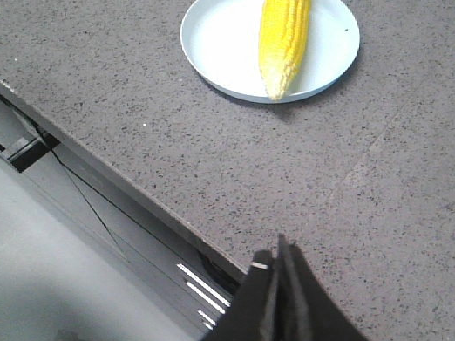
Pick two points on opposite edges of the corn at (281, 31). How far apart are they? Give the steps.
Physical span: about 4.6 cm
Edge pixels: (259, 29), (307, 35)
Apparent span = sqrt((307 - 259)^2 + (35 - 29)^2) = 48 px
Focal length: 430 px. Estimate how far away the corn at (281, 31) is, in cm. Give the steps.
Distance from the camera = focal length * physical span / apparent span = 430 * 4.6 / 48 = 41.2 cm
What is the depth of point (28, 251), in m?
1.244
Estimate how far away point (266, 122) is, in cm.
40.3
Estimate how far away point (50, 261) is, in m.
1.229
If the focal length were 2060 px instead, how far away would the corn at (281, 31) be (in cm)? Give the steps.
Distance from the camera = focal length * physical span / apparent span = 2060 * 4.6 / 48 = 197.4 cm
